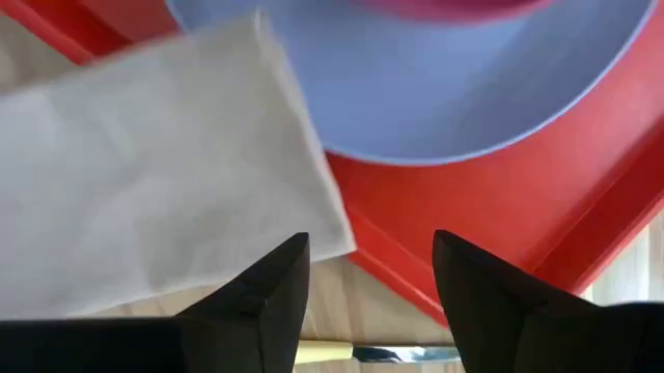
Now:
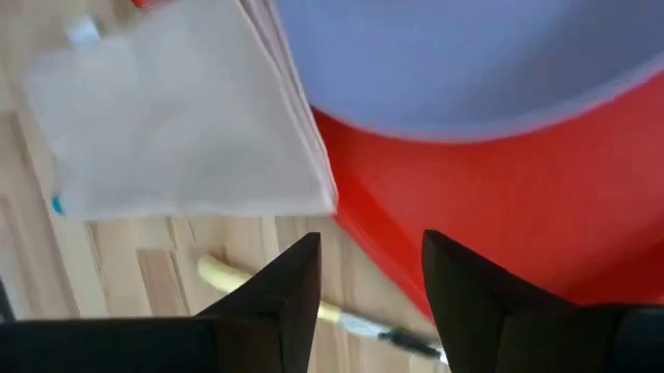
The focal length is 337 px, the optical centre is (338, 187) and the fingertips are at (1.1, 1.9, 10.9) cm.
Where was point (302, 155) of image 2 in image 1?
[323, 196]
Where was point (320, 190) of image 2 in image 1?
[342, 231]
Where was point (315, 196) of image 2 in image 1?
[338, 238]
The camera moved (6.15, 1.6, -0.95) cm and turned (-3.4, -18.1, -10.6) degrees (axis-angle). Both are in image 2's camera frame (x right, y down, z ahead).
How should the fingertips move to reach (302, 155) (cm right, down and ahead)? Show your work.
In image 1: (323, 196)
Lens distortion: small
Corrected for the turn = (323, 196) rotated by (3.4, 18.1, 10.6) degrees = (432, 183)
Shift in x = 432 - 302 = 130 px
Pixels from centre = 432 - 338 = 94 px
Depth = (focal length * move right - pixels from centre * move ahead) / shift = (337 * 6.15 - 94 * (-0.95)) / 130 = (2072.55 - (-89.3)) / 130 = 2161.85 / 130 = 16.6 cm
Right of the camera = (x - centre x) * depth / focal length = (302 - 338) * 16.6 / 337 = -1.8 cm
Down from the camera = (y - centre y) * depth / focal length = (155 - 187) * 16.6 / 337 = -1.6 cm
From the fingertips = (right, down, depth) - fingertips = (-1.8, -1.6, 16.6) - (1.1, 1.9, 10.9) = (-2.9, -3.5, 5.7) cm
Between the fingers? no
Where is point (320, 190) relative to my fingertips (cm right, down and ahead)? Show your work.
In image 1: (342, 231)
Lens distortion: small
Corrected for the turn = (342, 231) rotated by (3.4, 18.1, 10.6) degrees = (445, 223)
Shift in x = 445 - 320 = 125 px
Pixels from centre = 445 - 338 = 107 px
Depth = (focal length * move right - pixels from centre * move ahead) / shift = (337 * 6.15 - 107 * (-0.95)) / 125 = (2072.55 - (-101.65)) / 125 = 2174.2 / 125 = 17.4 cm
Right of the camera = (x - centre x) * depth / focal length = (320 - 338) * 17.4 / 337 = -0.9 cm
Down from the camera = (y - centre y) * depth / focal length = (190 - 187) * 17.4 / 337 = 0.2 cm
From the fingertips = (right, down, depth) - fingertips = (-0.9, 0.2, 17.4) - (1.1, 1.9, 10.9) = (-2.0, -1.7, 6.5) cm
Between the fingers? no
